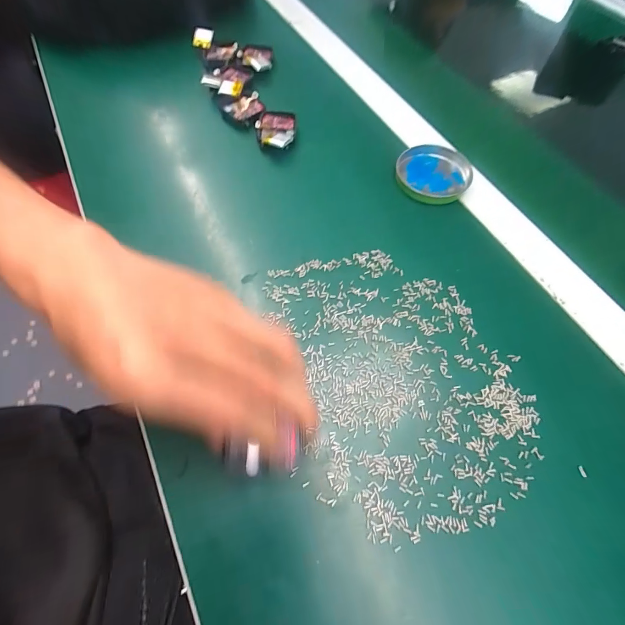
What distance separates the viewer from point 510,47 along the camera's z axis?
1.30 m

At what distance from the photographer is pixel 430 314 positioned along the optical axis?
0.25m

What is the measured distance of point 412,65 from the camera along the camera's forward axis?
55.29 inches

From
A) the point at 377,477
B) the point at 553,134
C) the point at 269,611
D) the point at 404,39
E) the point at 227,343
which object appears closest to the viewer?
the point at 227,343

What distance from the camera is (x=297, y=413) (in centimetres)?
17.8

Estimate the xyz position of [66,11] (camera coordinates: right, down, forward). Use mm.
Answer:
(-314, -384, 437)

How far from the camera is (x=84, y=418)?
35.6 cm

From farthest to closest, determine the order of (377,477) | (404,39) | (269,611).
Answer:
(404,39) > (269,611) > (377,477)

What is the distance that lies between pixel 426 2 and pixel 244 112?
119.8 centimetres

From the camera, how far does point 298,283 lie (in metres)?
0.26

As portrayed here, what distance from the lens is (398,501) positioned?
19.5 centimetres

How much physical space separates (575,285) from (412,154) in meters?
0.18

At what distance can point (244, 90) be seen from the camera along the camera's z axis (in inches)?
13.89

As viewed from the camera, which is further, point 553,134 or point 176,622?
point 553,134

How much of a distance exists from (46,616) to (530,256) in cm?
43.9

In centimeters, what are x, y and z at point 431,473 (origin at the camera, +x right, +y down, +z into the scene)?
(7.0, 9.5, 20.1)

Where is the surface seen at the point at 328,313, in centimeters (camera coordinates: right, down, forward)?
(1.1, 0.1, 24.8)

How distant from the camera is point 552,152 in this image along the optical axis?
136.4 centimetres

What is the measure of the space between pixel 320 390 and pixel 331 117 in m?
0.29

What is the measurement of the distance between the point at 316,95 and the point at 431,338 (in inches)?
11.63

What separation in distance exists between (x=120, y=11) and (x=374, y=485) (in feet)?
1.97

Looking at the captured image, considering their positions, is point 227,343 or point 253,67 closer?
point 227,343

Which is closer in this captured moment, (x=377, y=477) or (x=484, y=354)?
(x=377, y=477)
